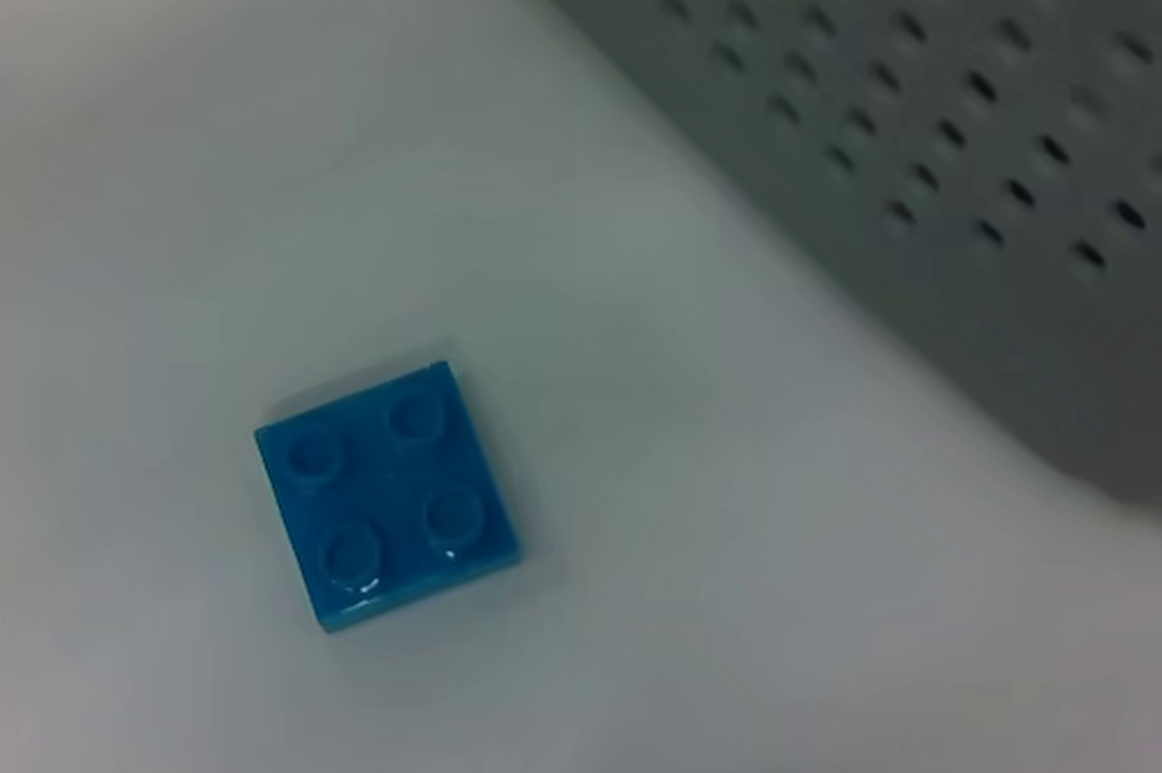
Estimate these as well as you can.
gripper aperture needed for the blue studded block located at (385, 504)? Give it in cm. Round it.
About 3 cm

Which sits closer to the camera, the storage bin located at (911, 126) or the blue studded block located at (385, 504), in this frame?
The storage bin

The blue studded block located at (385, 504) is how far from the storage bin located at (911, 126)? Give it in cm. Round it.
About 9 cm

